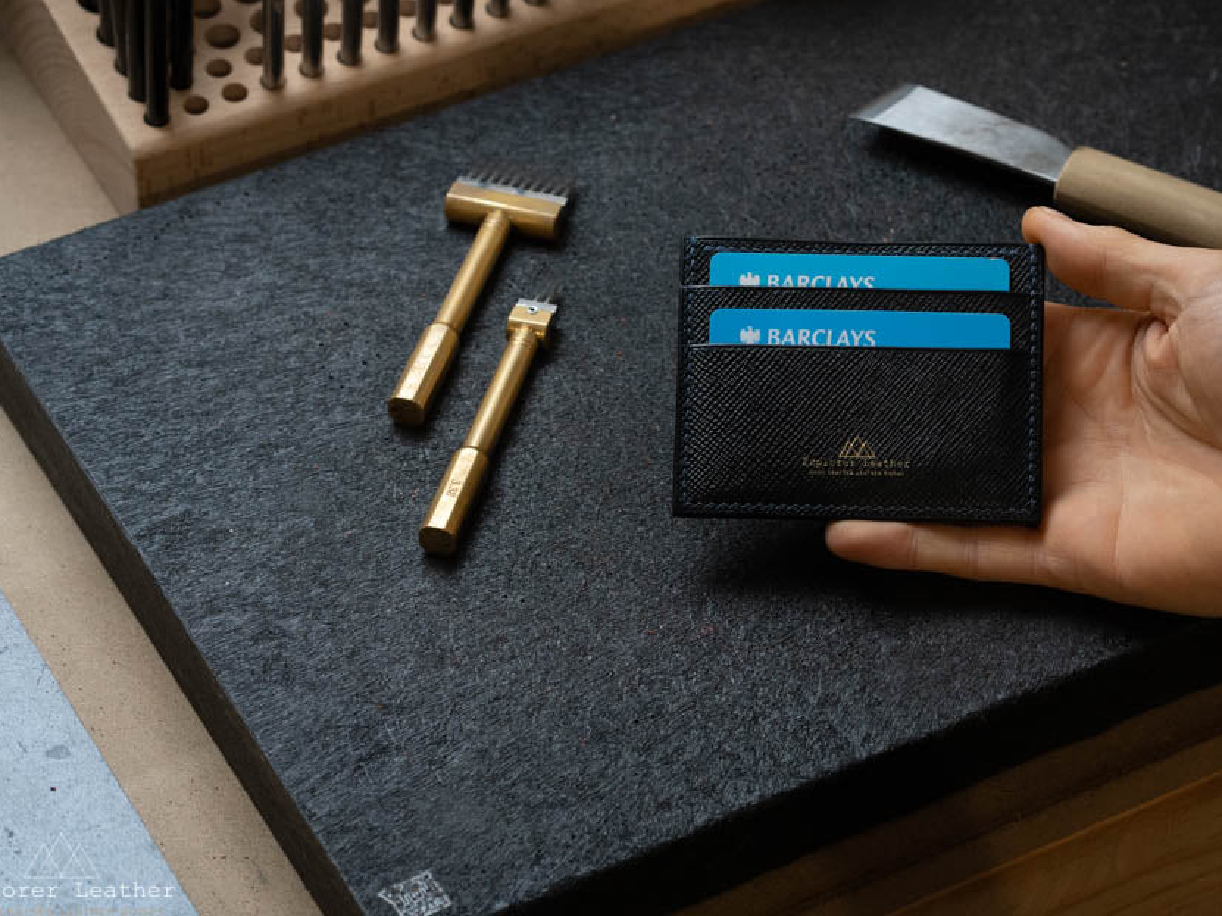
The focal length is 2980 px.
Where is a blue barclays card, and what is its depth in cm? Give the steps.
Pixel: (858, 330)
Opposite edges: (709, 325), (1005, 330)
Size in the image = √((1005 − 709)² + (330 − 325)²) = 296 px
True size ≈ 8.8 cm
Depth = focal length × true size ÷ size in the image = 2980 × 8.8 ÷ 296 = 88.6 cm
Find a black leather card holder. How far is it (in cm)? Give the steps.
Pixel: (860, 400)
Opposite edges: (677, 403), (1037, 400)
Size in the image = √((1037 − 677)² + (403 − 400)²) = 360 px
True size ≈ 10.6 cm
Depth = focal length × true size ÷ size in the image = 2980 × 10.6 ÷ 360 = 87.7 cm
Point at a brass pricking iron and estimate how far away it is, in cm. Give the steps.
Pixel: (487, 427)
Opposite edges: (431, 552), (543, 296)
Size in the image = √((543 − 431)² + (552 − 296)²) = 279 px
True size ≈ 8.4 cm
Depth = focal length × true size ÷ size in the image = 2980 × 8.4 ÷ 279 = 89.7 cm
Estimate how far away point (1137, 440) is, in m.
0.91
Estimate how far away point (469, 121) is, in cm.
99.4
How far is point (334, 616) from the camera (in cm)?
87.2
